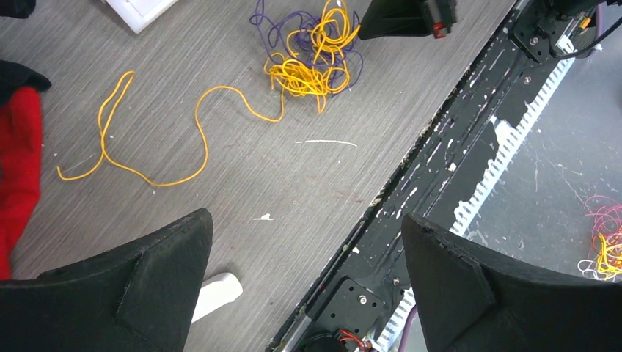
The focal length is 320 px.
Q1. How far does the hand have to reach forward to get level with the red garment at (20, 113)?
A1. 158mm

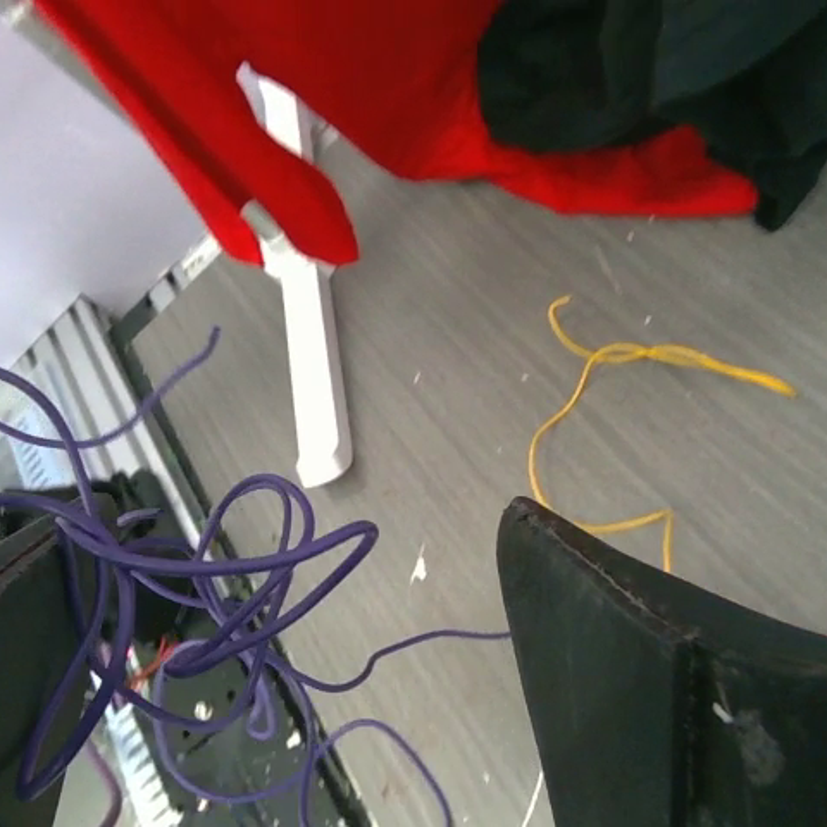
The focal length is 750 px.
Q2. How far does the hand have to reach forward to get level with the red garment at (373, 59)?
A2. 332mm

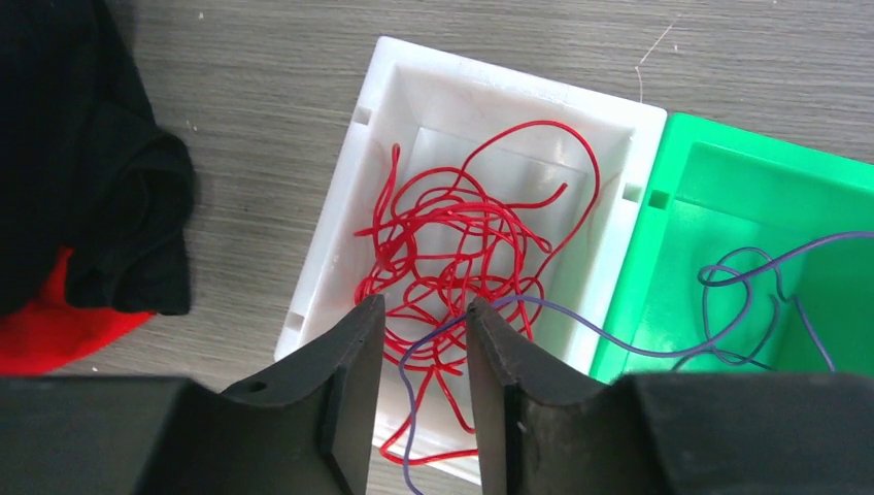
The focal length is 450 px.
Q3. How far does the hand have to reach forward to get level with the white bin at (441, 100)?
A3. 101mm

